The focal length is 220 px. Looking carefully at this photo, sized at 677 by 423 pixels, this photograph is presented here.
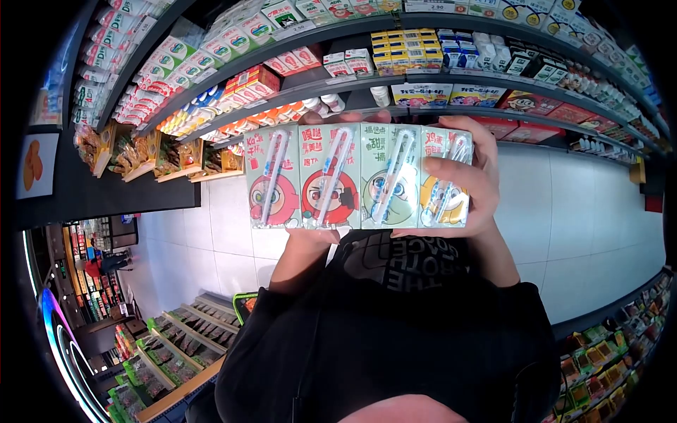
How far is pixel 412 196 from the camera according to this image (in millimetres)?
174

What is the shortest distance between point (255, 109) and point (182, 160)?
0.78 meters

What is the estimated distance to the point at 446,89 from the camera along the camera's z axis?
61.9 centimetres

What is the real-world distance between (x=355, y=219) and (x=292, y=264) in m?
0.18

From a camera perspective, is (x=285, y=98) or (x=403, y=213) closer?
(x=403, y=213)

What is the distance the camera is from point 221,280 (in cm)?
176.1

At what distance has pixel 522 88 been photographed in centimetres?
47.0

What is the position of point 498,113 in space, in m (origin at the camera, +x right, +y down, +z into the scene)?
(0.674, -0.458, 0.723)

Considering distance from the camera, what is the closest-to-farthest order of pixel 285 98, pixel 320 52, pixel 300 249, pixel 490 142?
pixel 490 142, pixel 300 249, pixel 320 52, pixel 285 98

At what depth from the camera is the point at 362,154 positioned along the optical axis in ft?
0.55

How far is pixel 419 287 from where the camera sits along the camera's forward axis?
0.24m

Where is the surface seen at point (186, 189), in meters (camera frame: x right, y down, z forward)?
(-1.565, -0.255, 1.654)

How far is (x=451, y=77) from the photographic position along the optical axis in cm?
53.0

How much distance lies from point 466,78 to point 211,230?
2.12 meters

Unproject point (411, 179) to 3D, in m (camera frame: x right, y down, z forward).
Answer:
(0.052, -0.030, 0.171)

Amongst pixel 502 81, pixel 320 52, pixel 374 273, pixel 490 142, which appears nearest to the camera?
pixel 490 142

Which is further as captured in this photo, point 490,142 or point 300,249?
point 300,249

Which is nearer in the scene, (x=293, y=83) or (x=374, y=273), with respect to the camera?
(x=374, y=273)

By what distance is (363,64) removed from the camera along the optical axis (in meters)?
0.51

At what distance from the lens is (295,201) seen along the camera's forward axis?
17.6cm

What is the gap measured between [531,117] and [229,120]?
1.40 m

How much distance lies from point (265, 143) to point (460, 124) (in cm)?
16.9

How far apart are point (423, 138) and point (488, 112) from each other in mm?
901
